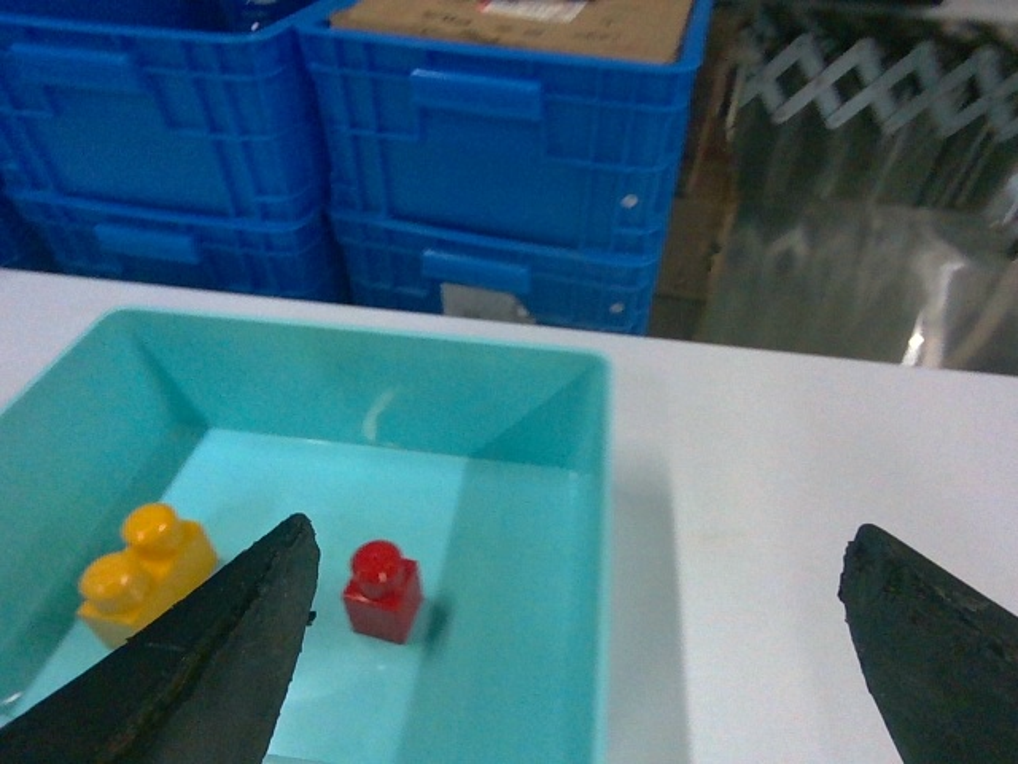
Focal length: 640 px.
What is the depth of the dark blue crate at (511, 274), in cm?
63.0
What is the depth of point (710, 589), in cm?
38.2
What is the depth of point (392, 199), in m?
0.59
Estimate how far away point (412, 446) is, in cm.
44.2
